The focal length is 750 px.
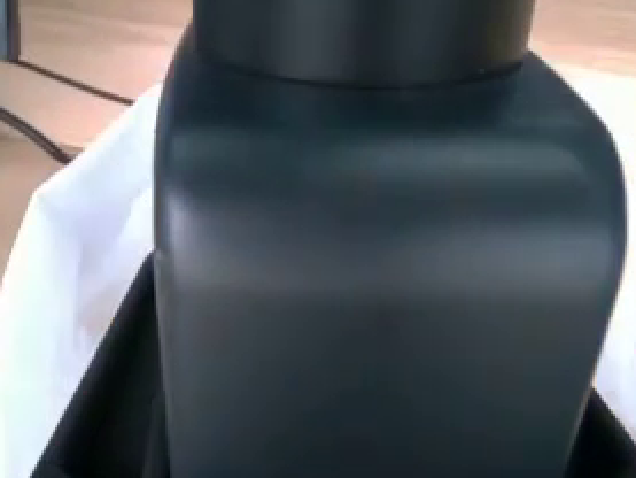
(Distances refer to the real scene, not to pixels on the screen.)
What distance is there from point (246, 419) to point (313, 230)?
18mm

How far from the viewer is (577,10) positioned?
1.216 ft

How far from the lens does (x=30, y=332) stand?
155 millimetres

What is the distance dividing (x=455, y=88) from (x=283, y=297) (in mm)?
22

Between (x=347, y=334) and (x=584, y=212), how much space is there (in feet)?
0.07

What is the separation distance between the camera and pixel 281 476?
0.07 m

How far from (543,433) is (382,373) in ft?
0.05

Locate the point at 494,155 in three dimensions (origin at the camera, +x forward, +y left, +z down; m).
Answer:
(0.057, -0.013, -0.006)

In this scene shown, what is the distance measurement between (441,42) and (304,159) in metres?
0.01

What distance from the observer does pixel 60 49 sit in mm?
457

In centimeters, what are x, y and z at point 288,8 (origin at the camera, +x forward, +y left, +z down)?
(5.9, 0.3, -1.8)

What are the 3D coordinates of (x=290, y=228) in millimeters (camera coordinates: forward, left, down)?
(54, 2, -1)

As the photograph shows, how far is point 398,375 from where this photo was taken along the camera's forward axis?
0.197 feet

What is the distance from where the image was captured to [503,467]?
0.216 feet

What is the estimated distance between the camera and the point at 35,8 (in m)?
0.45

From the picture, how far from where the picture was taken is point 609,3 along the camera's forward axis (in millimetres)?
366

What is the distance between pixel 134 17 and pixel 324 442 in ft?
1.36

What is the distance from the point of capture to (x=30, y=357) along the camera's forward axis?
6.04 inches
